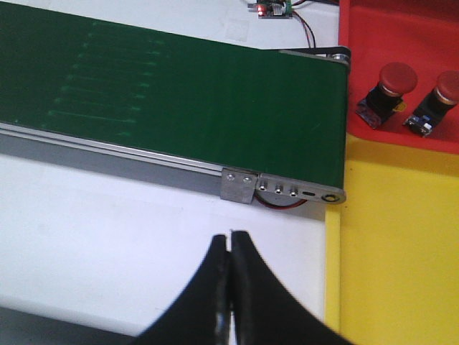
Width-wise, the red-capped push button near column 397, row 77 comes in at 0.04 m.
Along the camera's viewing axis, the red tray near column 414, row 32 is 0.50 m out.
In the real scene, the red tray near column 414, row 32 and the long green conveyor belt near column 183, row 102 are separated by 0.36 m, point to point.
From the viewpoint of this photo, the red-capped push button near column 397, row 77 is 0.36 m away.
